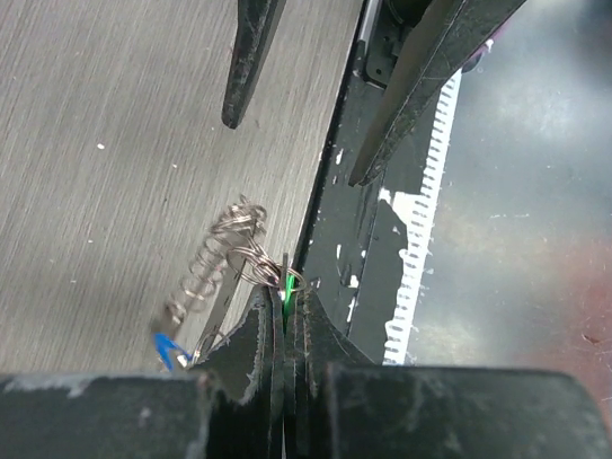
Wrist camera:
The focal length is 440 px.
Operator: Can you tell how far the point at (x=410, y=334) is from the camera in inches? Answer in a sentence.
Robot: The camera is separated from the point at (x=410, y=334) by 17.6 inches.
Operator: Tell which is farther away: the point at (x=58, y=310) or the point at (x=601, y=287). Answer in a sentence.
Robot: Between the point at (x=58, y=310) and the point at (x=601, y=287), the more distant from the lens is the point at (x=601, y=287).
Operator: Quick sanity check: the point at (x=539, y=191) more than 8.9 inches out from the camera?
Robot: Yes.
